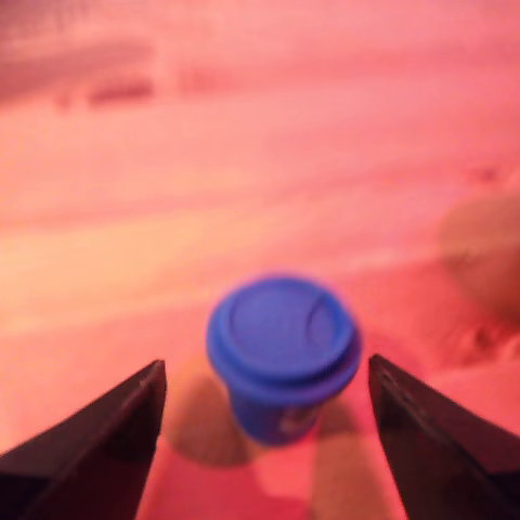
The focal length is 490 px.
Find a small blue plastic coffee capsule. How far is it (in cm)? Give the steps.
Position in the image: (283, 354)
Endpoints: (225, 383), (356, 324)
Span in pixels = sqrt((356 - 225)**2 + (383 - 324)**2) = 144 px
True span ~ 3.2 cm
Distance = focal length * true span / span in pixels = 490 * 3.2 / 144 = 10.9 cm
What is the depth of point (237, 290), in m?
0.117
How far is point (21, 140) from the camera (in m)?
0.235
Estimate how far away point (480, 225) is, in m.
0.199
